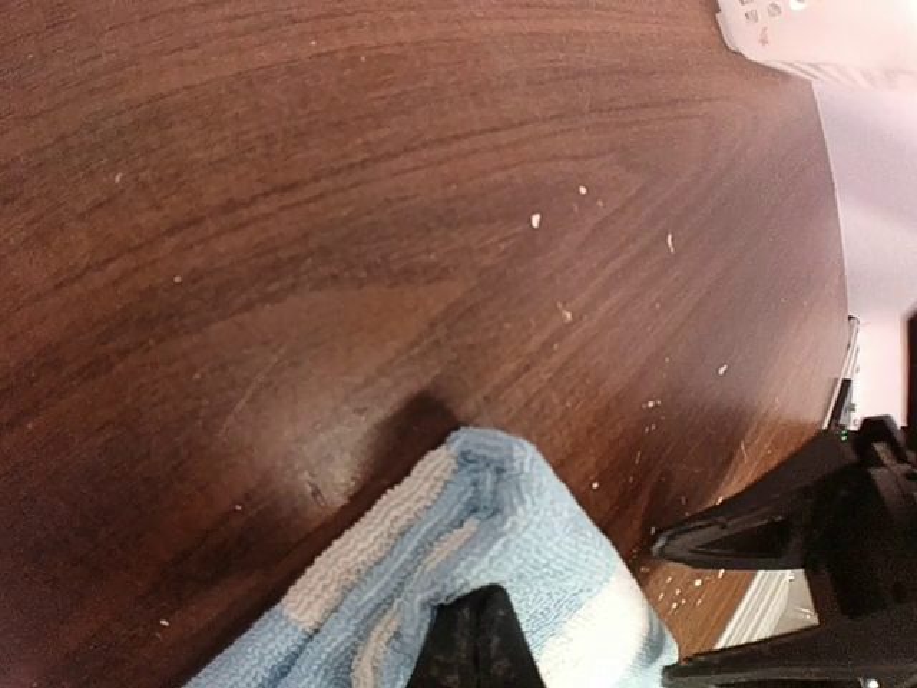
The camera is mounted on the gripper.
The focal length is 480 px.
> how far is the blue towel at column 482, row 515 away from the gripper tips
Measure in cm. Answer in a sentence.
The gap from the gripper tips to the blue towel at column 482, row 515 is around 2.2 cm.
